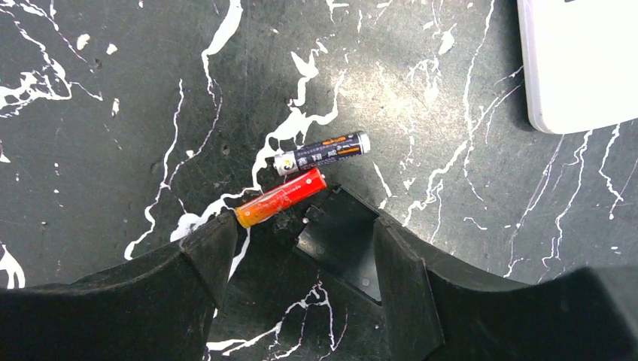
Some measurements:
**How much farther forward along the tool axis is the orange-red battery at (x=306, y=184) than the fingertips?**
about 9 mm

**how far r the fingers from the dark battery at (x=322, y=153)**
about 33 mm

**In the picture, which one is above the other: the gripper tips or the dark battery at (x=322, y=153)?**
the dark battery at (x=322, y=153)

